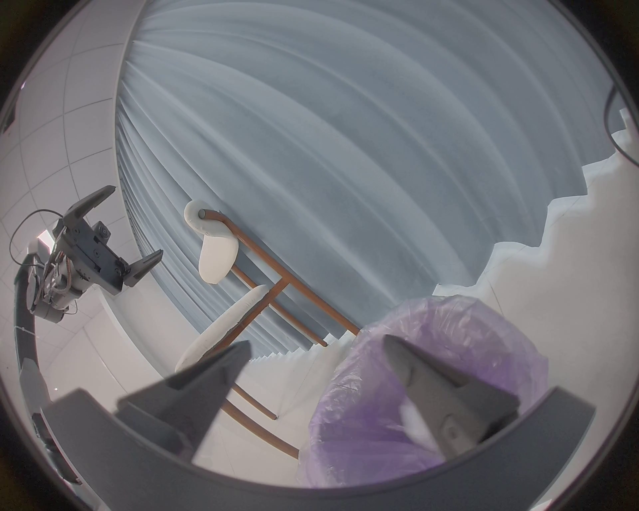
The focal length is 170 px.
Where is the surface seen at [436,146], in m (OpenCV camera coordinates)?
(0.268, -0.250, 0.302)

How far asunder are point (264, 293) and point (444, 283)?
21.04 inches

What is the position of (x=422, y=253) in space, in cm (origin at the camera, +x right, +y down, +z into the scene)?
(28.2, -0.8, 42.6)

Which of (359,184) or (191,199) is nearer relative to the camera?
(359,184)

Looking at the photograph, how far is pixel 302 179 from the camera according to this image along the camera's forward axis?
16.98 inches

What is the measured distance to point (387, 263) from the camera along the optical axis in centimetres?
44.2

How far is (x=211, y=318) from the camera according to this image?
1.438 meters

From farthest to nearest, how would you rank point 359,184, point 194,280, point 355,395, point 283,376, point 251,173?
1. point 194,280
2. point 283,376
3. point 251,173
4. point 359,184
5. point 355,395

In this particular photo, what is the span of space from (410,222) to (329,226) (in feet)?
0.641

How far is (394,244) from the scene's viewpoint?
0.453 meters

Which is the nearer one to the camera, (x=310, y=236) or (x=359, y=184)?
(x=359, y=184)

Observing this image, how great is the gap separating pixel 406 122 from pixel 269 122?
385 mm

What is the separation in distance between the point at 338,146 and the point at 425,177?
20.2cm

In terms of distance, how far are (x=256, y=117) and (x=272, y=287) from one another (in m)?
0.545

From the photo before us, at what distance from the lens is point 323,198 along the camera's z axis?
1.425 feet

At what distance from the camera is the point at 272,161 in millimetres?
424

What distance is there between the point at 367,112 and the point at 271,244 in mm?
467

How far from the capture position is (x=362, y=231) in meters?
0.441

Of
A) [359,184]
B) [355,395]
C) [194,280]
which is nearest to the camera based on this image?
[355,395]

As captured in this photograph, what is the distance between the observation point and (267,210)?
566mm

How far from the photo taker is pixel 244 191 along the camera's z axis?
0.561 metres

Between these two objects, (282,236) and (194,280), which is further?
(194,280)

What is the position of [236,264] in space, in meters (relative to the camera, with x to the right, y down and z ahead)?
(-0.392, 0.041, 0.773)
